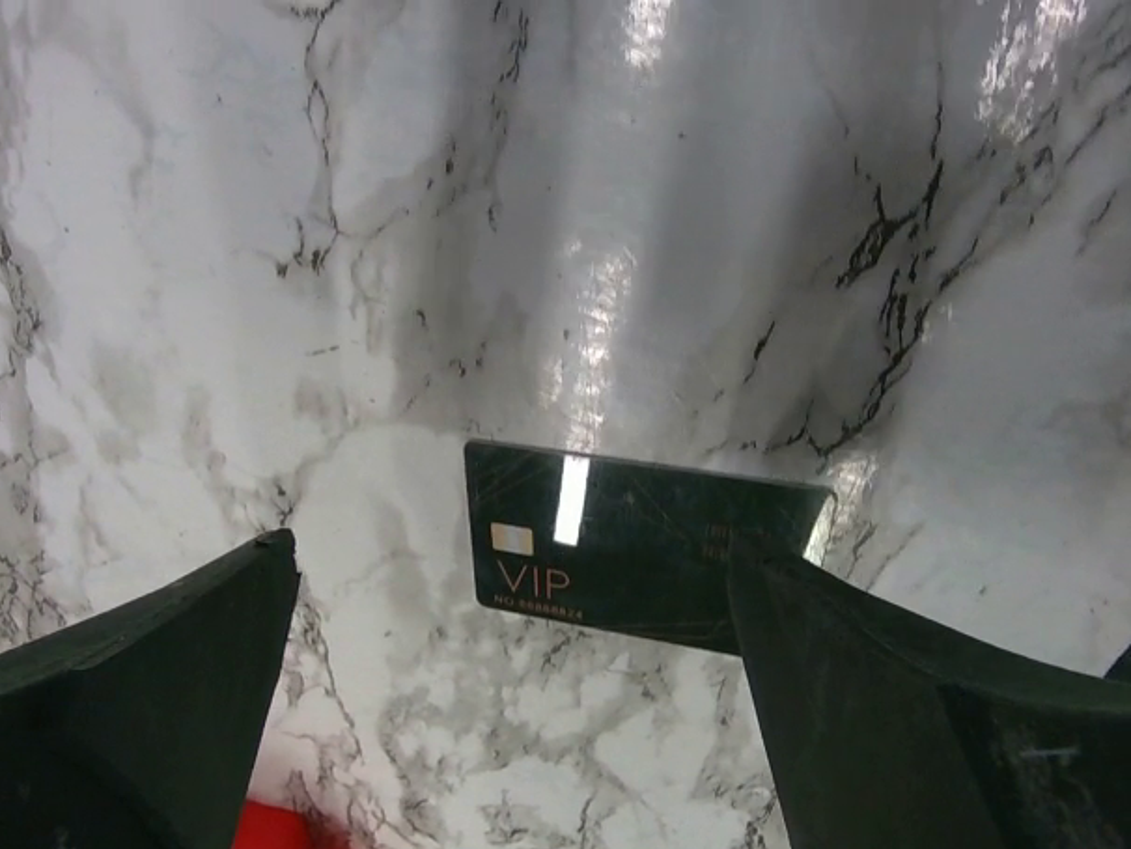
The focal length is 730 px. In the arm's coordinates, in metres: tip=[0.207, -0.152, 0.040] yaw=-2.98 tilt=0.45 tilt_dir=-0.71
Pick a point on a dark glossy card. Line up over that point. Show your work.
Dark glossy card: at (614, 545)
Where the gripper would land: (553, 474)
Offset right in the image ~ 0.015 m
Offset up in the image ~ -0.019 m
Image right, in the arm's axes = (cos(yaw), sin(yaw)) = (cos(-2.98), sin(-2.98)) = (-0.987, -0.161)
Image up, in the arm's axes = (-sin(yaw), cos(yaw)) = (0.161, -0.987)
Move = offset right * image right + offset up * image up = 0.015 * (-0.987, -0.161) + (-0.019) * (0.161, -0.987) = (-0.018, 0.016) m
Goal = tip + move = (0.207, -0.152) + (-0.018, 0.016) = (0.189, -0.136) m
Distance to move = sqrt((-0.018)**2 + 0.016**2) = 0.024 m
Lined up already (within 0.02 m)? 0.024 >= 0.02, so no
